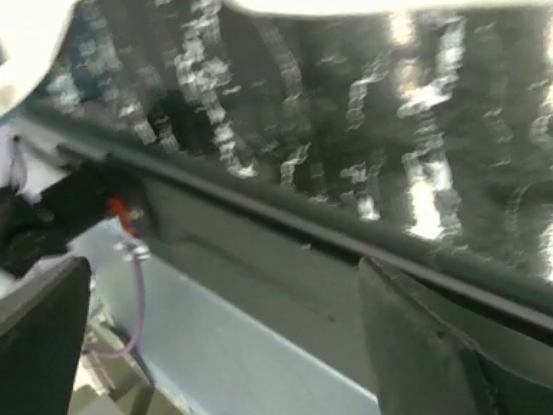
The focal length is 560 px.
- Estimate how far from the lens the point at column 16, row 311 is. (Unit: meters) Just the number.
= 0.101
- How far does the camera sit from the point at column 82, row 299 in meters? Just the number.
= 0.140
- I'd like to know which is nearer the camera: the point at column 176, row 176 or the point at column 390, row 85.
= point at column 390, row 85
